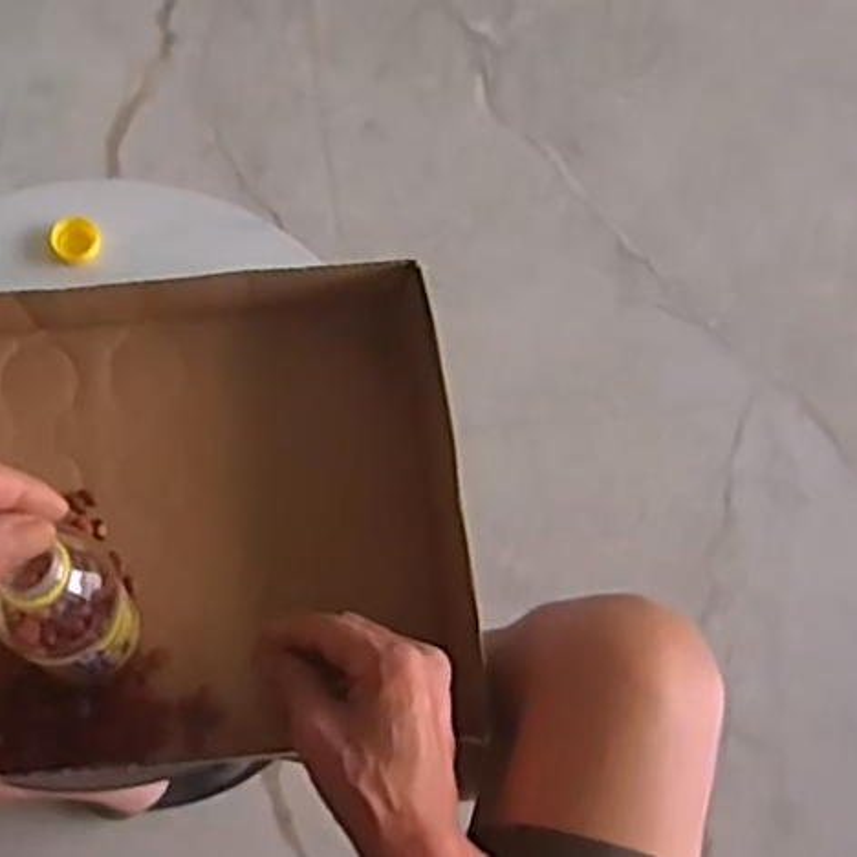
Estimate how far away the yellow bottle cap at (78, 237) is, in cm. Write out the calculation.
Endpoints: (47, 240), (101, 240)
True size ≈ 3.7 cm
Size in pixels = 101 - 47 = 54 px
Focal length ≈ 1090 px
Distance from the camera = focal length · true size / size in pixels = 1090 · 3.7 / 54 = 74.7 cm
